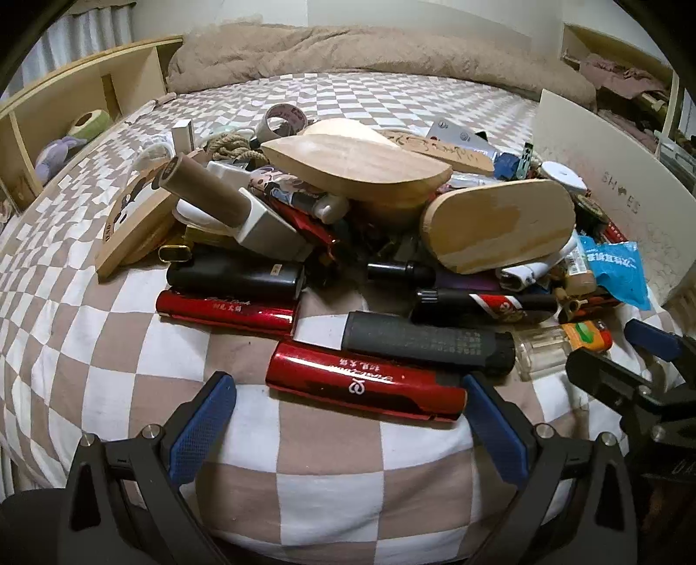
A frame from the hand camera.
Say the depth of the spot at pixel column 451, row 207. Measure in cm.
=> roughly 10.4cm
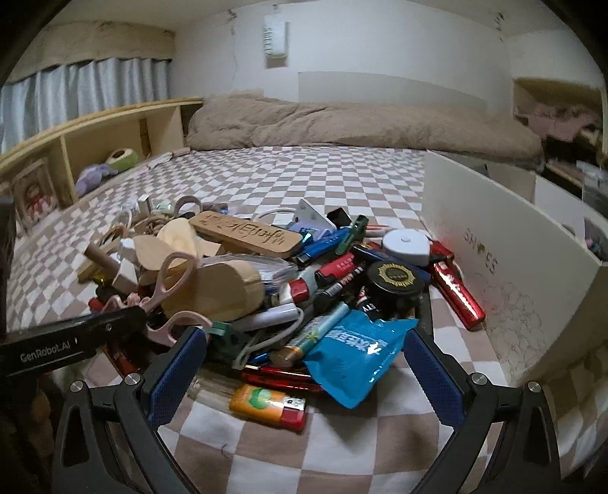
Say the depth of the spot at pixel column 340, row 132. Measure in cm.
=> roughly 90.8cm
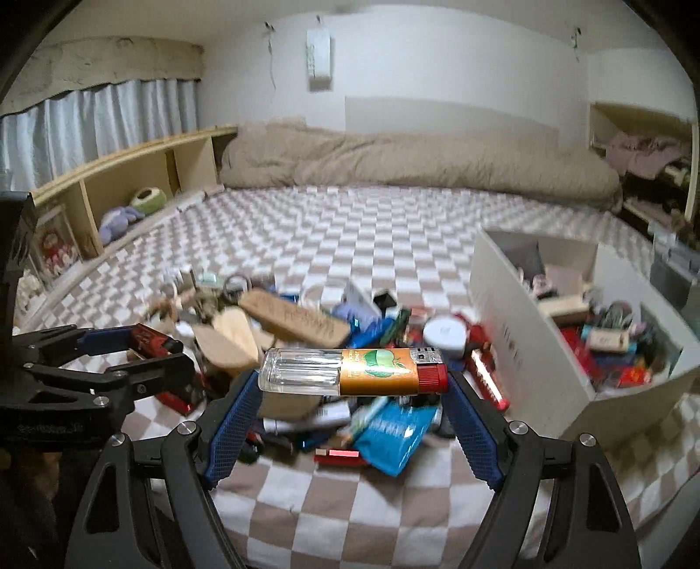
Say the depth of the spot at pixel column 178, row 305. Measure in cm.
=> roughly 35.9cm
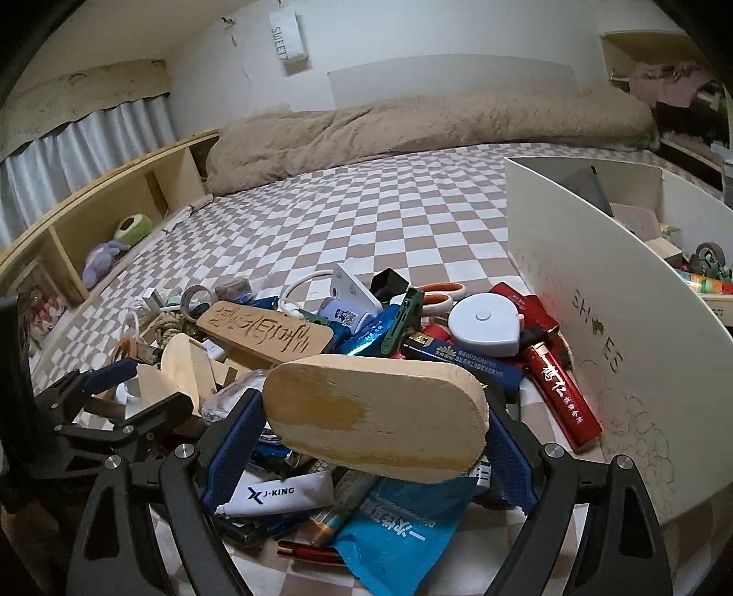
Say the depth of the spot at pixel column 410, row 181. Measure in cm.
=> roughly 56.5cm
